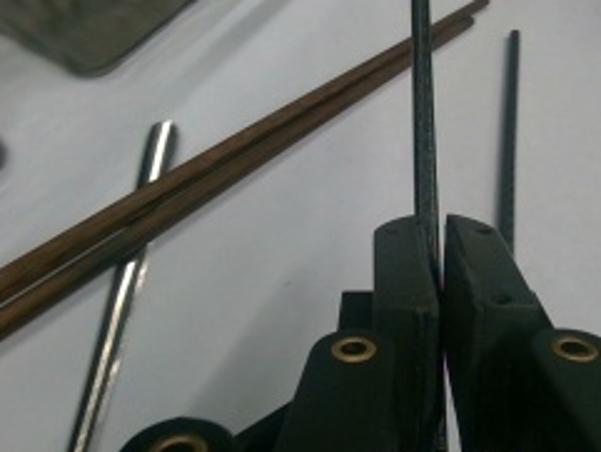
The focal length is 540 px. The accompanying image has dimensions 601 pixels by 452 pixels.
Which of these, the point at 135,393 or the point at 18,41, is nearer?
the point at 135,393

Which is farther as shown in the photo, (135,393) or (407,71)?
(407,71)

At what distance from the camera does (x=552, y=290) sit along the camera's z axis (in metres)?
0.166

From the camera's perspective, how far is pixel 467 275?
0.268 ft

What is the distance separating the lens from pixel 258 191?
18.4 centimetres

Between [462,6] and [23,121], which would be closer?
[23,121]

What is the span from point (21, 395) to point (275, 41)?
150mm

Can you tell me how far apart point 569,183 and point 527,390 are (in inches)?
5.66

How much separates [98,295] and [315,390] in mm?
116

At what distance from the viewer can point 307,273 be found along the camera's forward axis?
169 mm

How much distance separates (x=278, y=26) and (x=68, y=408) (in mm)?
158

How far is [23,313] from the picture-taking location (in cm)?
16.0

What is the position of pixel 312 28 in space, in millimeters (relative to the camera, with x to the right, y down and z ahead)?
(6, -81, 225)

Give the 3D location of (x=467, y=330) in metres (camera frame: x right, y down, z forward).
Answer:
(0.025, 0.015, 0.077)

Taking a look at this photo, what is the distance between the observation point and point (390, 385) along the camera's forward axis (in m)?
0.064

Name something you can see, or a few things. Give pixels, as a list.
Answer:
- thin black chopstick (422, 78)

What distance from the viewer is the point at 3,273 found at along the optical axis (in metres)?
0.164

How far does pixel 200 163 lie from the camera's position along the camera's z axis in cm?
18.4
